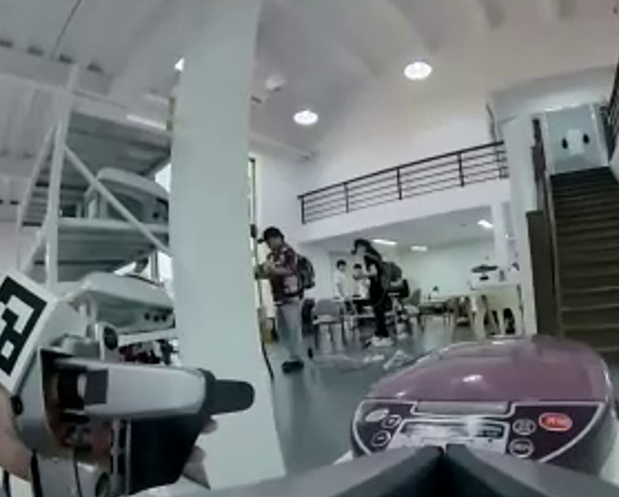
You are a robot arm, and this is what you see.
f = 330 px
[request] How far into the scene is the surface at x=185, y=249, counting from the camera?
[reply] 1.35m
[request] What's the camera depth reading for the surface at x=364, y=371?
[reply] 3.54m
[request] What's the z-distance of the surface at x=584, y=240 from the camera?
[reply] 3.14m
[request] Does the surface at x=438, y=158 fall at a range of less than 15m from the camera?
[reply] yes
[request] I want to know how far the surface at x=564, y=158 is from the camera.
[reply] 6.24m
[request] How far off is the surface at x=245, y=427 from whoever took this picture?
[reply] 1.32m
